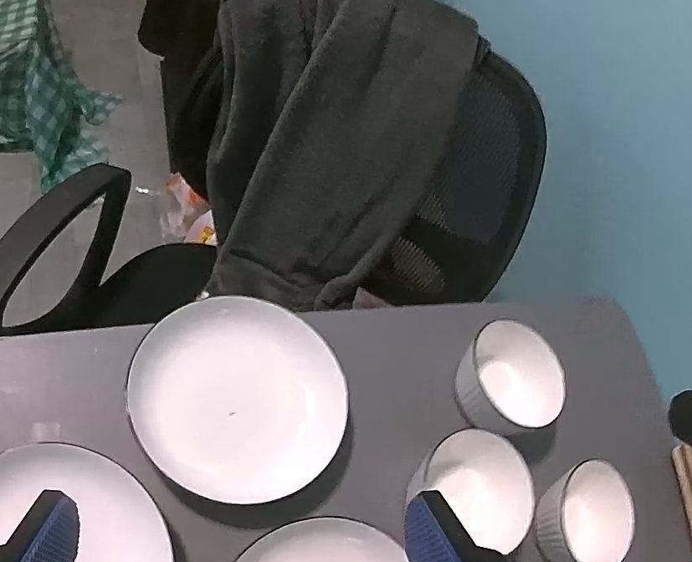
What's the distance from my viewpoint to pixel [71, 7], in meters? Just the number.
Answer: 1.674
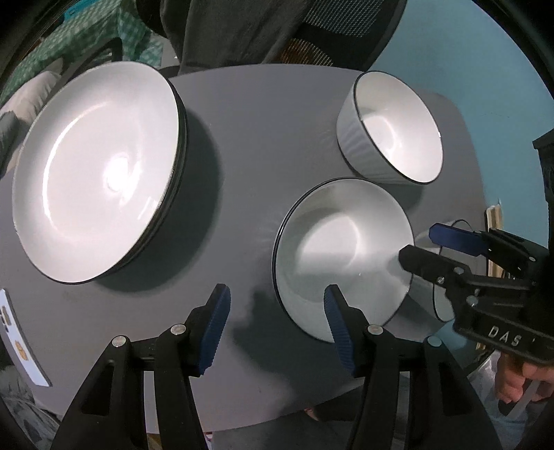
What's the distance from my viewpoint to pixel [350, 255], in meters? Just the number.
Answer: 0.171
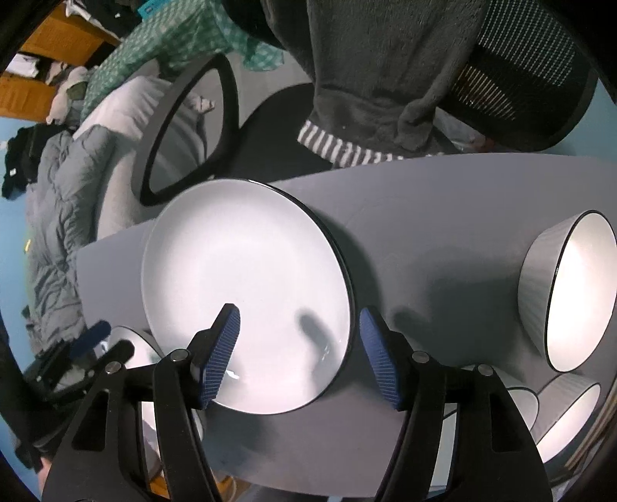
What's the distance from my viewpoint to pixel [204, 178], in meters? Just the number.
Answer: 0.396
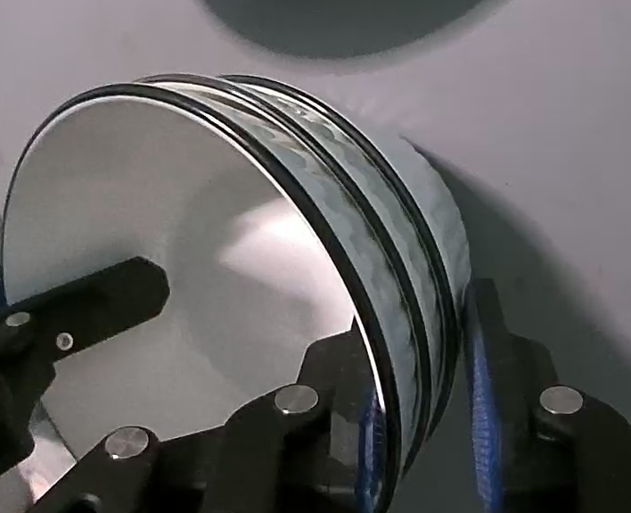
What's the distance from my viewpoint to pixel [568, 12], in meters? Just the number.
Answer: 0.124
